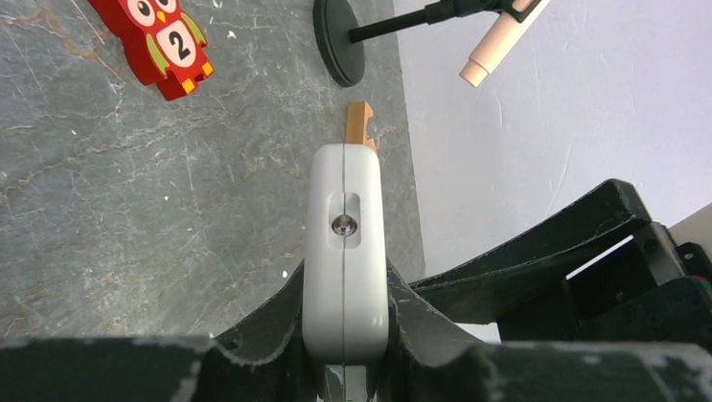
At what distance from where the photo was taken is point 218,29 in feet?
1.056

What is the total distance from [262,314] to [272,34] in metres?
0.350

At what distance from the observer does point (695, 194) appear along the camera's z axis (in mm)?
659

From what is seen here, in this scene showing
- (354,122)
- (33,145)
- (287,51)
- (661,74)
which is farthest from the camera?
(661,74)

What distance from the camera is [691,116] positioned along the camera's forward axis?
65.8 centimetres

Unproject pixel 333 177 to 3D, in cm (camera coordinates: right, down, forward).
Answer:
(-0.5, -0.5, 9.3)

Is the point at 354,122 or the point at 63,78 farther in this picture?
the point at 354,122

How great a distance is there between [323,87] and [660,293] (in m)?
0.397

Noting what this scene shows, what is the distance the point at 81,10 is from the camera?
8.67 inches

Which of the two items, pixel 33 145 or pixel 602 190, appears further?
pixel 33 145

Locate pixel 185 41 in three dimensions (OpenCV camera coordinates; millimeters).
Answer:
(-108, -101, 262)

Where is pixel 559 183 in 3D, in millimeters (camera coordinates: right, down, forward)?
(361, -31, 736)

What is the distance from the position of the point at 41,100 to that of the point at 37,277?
0.274 ft

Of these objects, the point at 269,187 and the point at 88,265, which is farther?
the point at 269,187

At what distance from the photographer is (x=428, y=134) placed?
822 millimetres

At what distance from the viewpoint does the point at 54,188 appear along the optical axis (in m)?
0.195

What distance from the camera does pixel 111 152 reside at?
225 mm

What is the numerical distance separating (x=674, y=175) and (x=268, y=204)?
672mm

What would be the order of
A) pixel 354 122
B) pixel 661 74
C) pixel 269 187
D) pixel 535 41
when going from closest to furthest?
1. pixel 269 187
2. pixel 354 122
3. pixel 661 74
4. pixel 535 41

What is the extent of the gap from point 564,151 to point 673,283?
2.144 feet

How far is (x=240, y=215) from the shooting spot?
0.316m

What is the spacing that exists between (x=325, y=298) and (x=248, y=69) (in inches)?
12.23

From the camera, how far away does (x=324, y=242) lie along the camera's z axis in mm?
86
